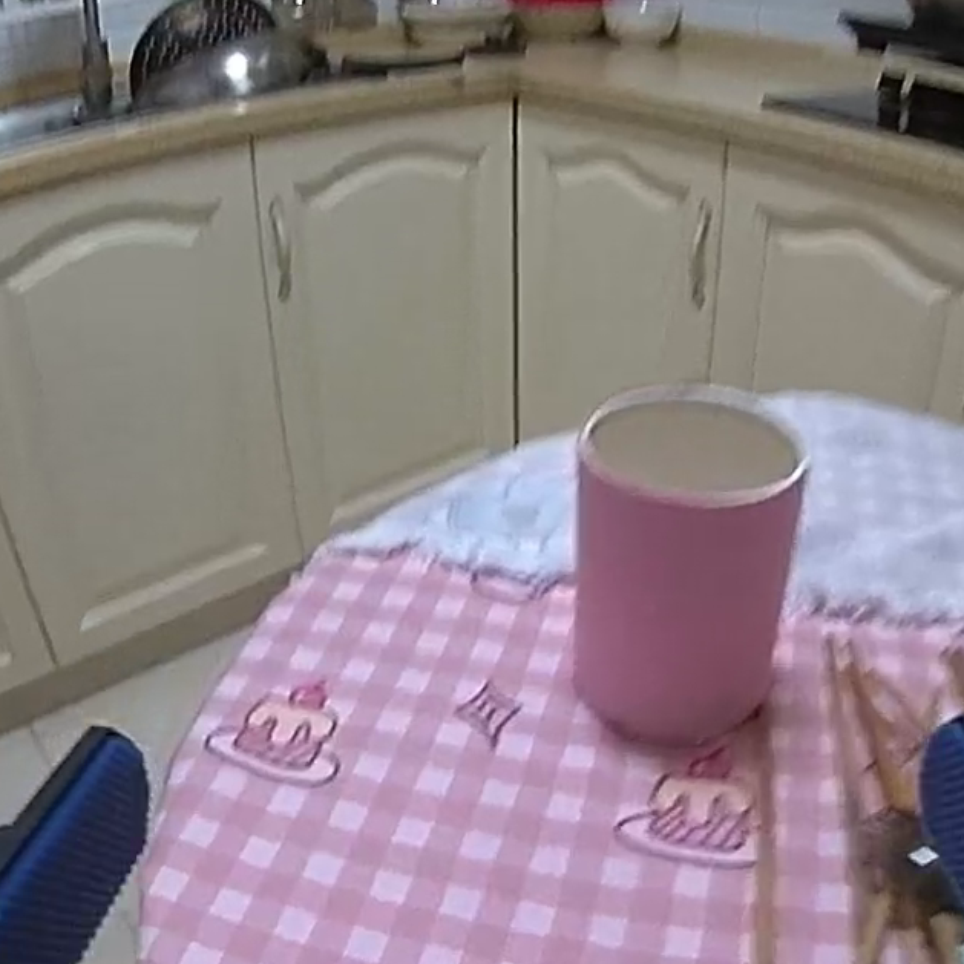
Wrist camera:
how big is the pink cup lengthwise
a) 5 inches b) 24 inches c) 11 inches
a
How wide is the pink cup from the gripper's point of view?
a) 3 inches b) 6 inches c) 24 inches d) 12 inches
a
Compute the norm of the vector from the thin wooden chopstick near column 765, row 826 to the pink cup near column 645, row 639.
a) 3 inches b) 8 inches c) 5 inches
a
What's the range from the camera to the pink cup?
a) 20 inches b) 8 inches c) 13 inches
c
